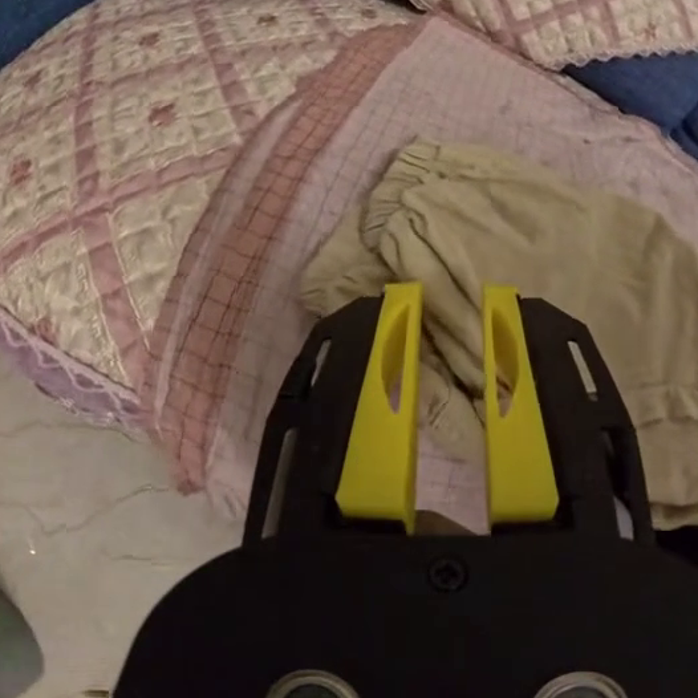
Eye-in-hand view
distance camera to the beige pants seen at (634,289): 382mm
Euclidean the beige pants seen at (634,289)–the pink checked sheet seen at (369,104): 450mm
camera range to the pink checked sheet seen at (369,104): 450mm
viewer distance to the spot at pixel (212,89): 444mm
depth to the spot at pixel (596,49): 500mm
